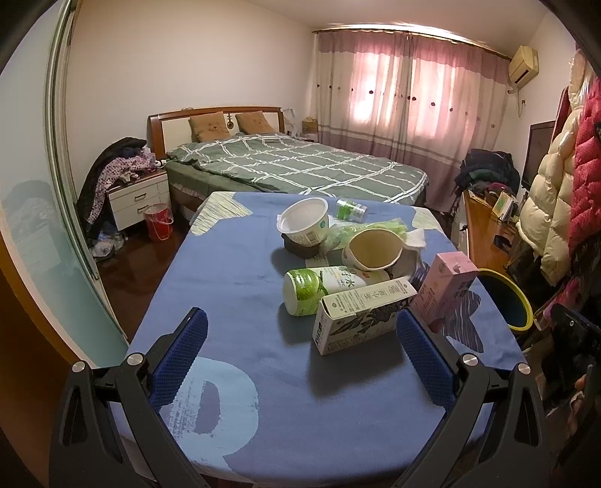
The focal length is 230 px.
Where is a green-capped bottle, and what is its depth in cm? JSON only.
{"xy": [319, 289], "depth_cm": 27.4}
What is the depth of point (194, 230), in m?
0.458
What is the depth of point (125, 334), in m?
0.920
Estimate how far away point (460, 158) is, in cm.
227.2
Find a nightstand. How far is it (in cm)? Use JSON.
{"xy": [139, 199], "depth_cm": 159.7}
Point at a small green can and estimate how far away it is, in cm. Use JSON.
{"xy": [351, 209], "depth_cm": 49.9}
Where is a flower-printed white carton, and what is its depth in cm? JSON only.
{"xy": [361, 319], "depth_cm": 23.0}
